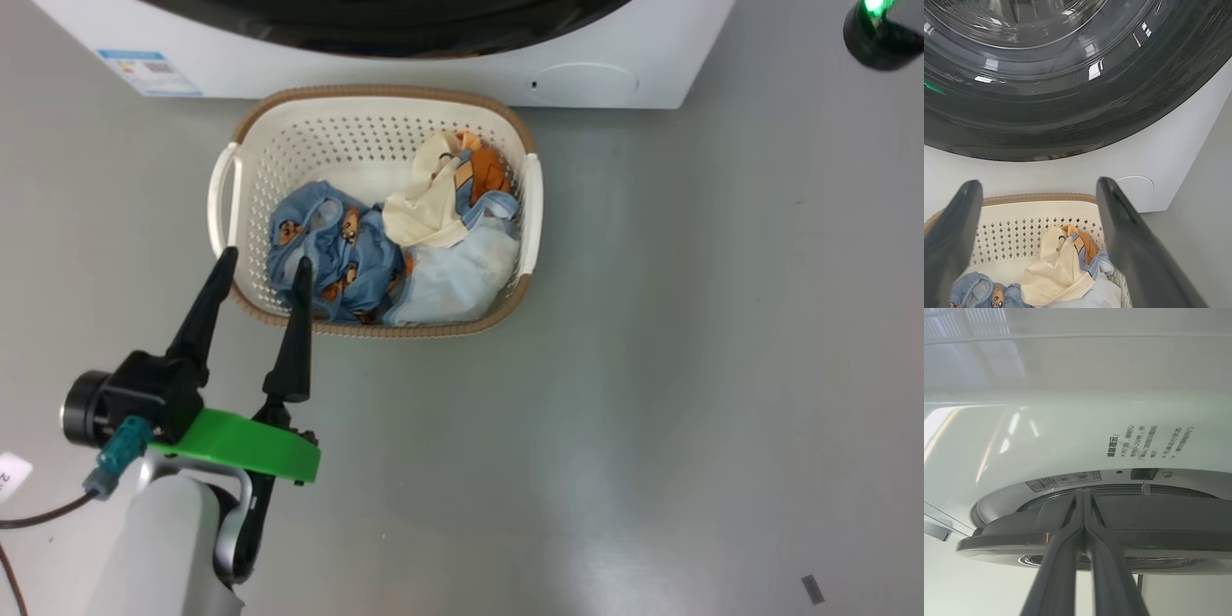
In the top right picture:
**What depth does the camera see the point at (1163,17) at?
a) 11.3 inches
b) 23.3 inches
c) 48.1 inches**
a)

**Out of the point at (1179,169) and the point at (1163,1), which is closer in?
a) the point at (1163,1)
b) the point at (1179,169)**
a)

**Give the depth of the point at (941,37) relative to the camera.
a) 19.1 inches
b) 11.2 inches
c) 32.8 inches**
b)

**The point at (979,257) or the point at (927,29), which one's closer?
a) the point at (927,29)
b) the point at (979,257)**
a)

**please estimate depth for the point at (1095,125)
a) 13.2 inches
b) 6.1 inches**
a)

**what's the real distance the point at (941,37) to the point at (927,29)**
0.6 inches.

